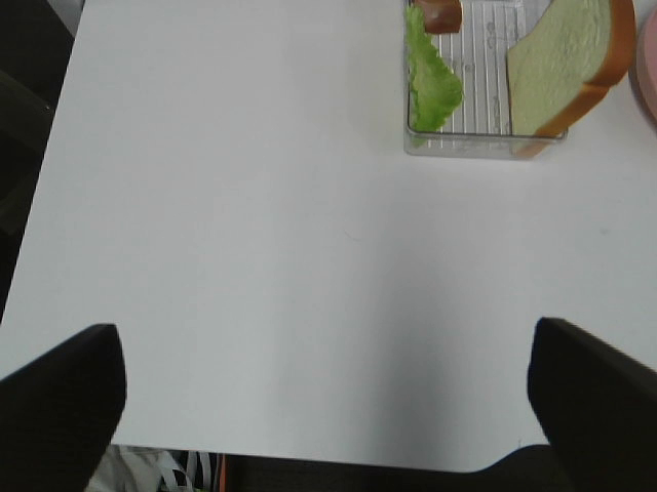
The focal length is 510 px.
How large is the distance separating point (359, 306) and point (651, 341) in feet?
0.787

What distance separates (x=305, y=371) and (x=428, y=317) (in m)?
0.111

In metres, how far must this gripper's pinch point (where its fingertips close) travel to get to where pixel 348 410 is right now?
0.305

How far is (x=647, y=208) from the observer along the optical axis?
450 mm

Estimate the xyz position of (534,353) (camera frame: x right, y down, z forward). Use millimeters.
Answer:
(49, 31, 120)

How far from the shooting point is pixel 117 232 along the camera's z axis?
44.0cm

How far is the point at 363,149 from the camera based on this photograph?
0.465 metres

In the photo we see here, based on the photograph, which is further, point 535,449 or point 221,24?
point 221,24

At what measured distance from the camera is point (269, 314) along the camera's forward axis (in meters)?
0.422

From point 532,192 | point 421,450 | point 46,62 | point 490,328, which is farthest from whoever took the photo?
point 46,62

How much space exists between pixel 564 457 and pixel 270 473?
0.338 metres

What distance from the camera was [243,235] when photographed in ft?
1.447

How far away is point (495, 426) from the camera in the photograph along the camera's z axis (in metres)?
0.400

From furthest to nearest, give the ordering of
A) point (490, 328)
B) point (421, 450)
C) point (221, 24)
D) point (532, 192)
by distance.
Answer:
point (221, 24)
point (532, 192)
point (490, 328)
point (421, 450)

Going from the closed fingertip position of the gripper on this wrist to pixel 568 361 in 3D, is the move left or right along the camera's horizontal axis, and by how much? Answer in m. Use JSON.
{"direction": "right", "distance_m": 0.050}

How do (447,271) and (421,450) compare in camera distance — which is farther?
(447,271)

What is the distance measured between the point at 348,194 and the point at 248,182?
0.090m

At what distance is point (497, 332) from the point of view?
420mm

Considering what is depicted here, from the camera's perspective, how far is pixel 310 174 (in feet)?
1.501

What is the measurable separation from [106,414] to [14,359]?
0.369 metres

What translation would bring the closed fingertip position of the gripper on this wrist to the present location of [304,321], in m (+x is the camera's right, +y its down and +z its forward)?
(-0.018, 0.050, 0.300)

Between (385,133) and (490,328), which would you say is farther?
(385,133)

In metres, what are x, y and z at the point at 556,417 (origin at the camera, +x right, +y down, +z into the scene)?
(0.049, 0.042, 0.110)

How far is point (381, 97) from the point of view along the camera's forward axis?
48.0cm

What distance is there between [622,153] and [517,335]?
0.649 feet

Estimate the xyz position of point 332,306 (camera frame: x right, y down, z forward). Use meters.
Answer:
(0.005, 0.070, 0.424)

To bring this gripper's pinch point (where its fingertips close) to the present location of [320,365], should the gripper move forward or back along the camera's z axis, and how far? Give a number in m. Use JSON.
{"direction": "forward", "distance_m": 0.290}
